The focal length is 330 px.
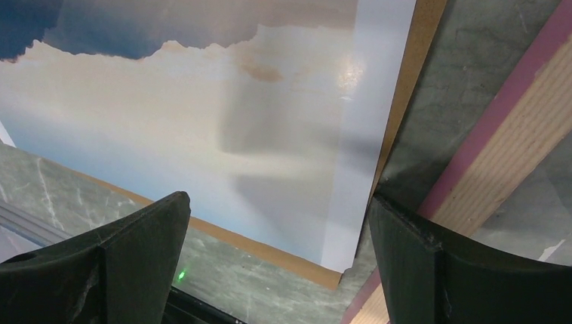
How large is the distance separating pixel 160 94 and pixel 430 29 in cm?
12.7

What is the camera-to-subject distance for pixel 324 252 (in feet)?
0.624

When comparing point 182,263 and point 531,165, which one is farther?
point 182,263

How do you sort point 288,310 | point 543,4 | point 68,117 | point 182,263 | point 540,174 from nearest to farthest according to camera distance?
1. point 543,4
2. point 540,174
3. point 68,117
4. point 288,310
5. point 182,263

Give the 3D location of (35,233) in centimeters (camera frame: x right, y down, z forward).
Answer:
(-31.2, 8.9, 41.0)

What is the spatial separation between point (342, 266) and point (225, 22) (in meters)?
0.143

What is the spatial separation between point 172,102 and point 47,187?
0.232 meters

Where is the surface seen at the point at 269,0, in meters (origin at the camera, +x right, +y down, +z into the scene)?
(-0.006, -0.056, 0.113)

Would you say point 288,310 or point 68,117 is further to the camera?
point 288,310

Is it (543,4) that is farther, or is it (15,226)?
(15,226)

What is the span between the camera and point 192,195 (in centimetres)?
21.1

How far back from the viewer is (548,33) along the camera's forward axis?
0.083 metres

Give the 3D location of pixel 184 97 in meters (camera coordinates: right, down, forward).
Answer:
(-0.049, -0.032, 0.159)

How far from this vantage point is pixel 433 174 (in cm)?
13.1

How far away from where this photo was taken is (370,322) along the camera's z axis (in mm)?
175

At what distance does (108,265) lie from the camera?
0.084 m

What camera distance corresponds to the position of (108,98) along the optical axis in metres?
0.186

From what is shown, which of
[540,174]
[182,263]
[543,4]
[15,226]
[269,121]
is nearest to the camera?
[543,4]

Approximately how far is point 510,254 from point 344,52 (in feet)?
0.255

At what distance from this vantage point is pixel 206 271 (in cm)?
27.5

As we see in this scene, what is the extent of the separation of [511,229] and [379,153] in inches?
2.40

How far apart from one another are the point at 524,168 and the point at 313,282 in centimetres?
15.2

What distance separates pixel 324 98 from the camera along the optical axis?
12.8cm
